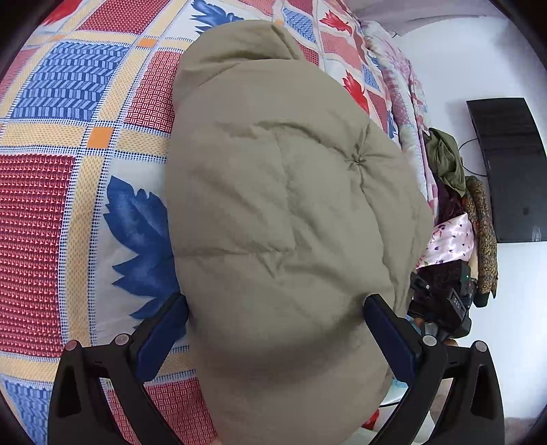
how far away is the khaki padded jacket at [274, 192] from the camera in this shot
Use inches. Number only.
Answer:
4.0
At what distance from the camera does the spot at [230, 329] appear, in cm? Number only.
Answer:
10.0
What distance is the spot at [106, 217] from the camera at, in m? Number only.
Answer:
0.114
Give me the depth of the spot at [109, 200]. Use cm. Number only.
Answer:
11.4
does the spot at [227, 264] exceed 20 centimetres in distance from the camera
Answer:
no
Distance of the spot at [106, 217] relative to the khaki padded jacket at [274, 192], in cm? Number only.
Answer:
12.0
